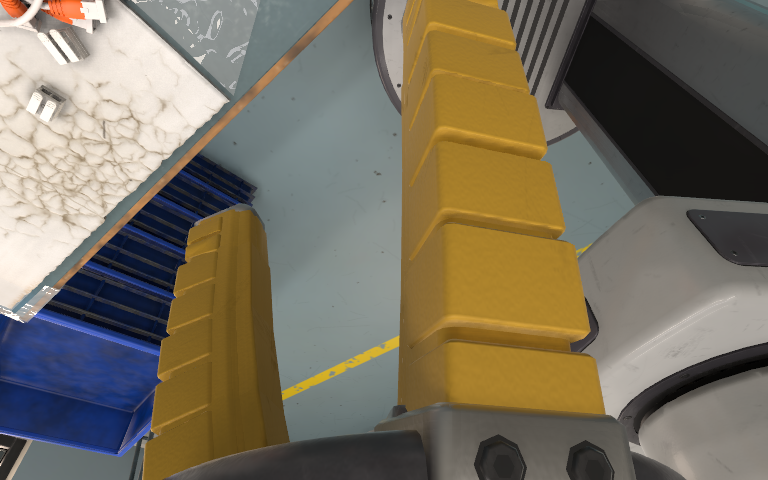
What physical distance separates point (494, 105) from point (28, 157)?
44.8 centimetres

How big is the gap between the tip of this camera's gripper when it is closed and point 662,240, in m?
0.18

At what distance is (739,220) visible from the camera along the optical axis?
231 millimetres

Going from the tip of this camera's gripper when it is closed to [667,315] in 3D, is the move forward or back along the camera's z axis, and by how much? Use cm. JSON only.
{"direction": "forward", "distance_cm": 7.3}

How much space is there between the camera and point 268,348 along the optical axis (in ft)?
0.35

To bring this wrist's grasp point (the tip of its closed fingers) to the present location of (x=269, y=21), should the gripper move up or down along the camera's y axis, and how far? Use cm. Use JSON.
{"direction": "up", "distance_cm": 13.9}

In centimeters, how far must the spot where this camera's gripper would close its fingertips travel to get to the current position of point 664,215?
18.2

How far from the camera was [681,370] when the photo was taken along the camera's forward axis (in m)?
0.24

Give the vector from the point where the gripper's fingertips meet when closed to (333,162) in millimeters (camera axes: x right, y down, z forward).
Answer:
(-153, -217, 1136)

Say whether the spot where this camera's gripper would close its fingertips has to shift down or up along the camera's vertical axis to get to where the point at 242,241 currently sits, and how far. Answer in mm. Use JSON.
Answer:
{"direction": "down", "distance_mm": 18}

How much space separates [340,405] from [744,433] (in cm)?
238.2

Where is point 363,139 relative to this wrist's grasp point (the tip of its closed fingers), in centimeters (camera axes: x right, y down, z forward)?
(-6.0, -27.5, 108.6)

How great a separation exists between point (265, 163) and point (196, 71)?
3.210 ft

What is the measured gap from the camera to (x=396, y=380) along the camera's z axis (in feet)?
7.29

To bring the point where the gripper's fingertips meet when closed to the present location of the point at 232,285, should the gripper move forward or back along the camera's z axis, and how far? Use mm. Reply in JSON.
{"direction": "back", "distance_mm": 24}

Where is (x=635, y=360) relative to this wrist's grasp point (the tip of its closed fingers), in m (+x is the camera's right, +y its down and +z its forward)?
(0.136, 0.083, 0.089)

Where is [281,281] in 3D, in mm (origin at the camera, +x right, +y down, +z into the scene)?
(-399, 162, 1643)

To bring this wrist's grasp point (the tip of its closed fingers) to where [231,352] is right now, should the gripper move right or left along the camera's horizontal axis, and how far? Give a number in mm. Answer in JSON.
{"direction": "left", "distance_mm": 36}

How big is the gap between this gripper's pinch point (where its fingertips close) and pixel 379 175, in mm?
1189

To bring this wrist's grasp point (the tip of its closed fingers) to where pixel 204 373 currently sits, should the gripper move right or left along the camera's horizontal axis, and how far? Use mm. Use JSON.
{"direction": "left", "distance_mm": 41}
